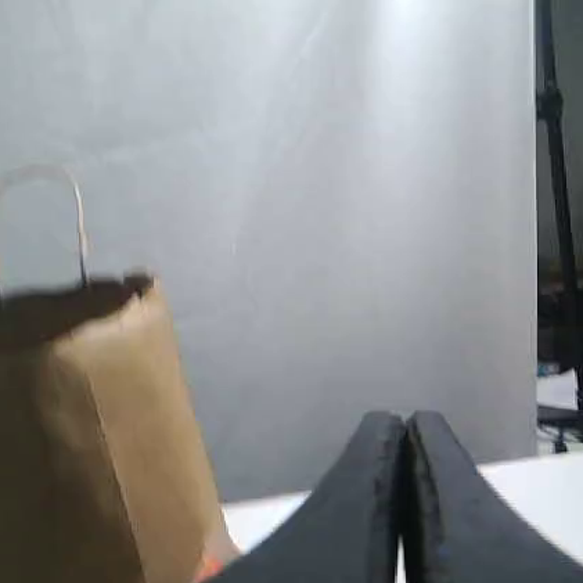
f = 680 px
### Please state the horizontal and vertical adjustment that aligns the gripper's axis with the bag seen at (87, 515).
Aligning the claw with the bag seen at (87, 515) in the gripper's frame takes 153 millimeters left and 148 millimeters down.

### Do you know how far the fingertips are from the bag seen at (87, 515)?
The fingertips are 285 millimeters from the bag seen at (87, 515).

